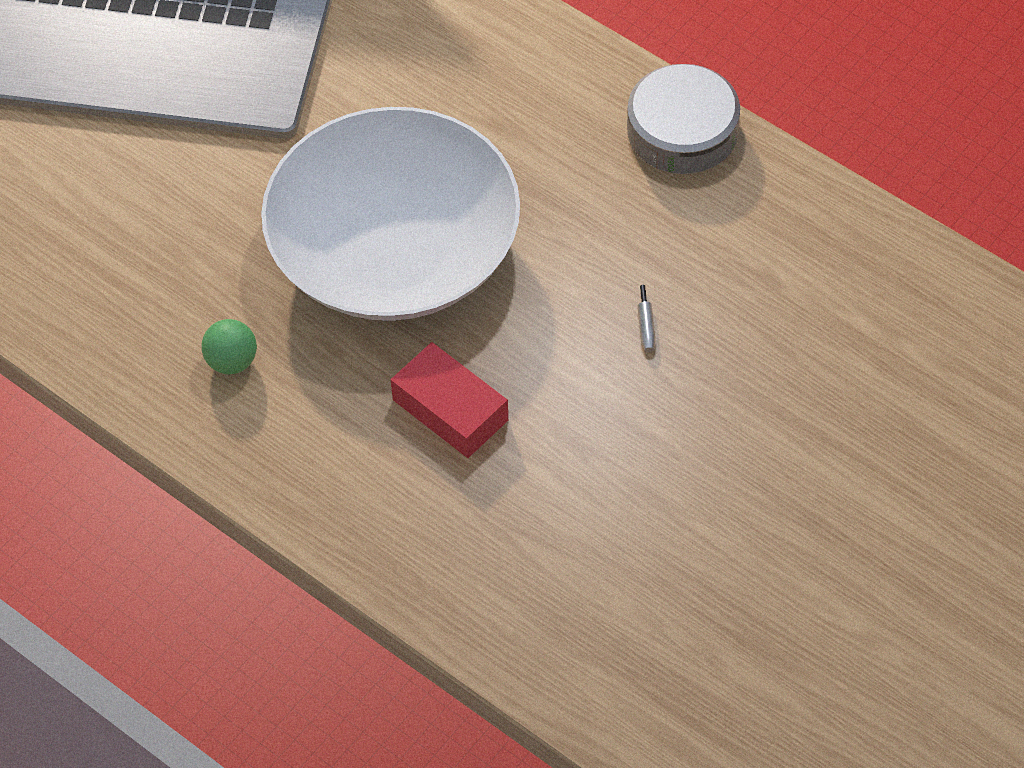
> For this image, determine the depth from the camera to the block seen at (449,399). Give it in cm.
Its depth is about 192 cm.
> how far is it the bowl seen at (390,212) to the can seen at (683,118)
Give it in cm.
Best guess: 23 cm.
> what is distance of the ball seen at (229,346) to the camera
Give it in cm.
Close to 194 cm.
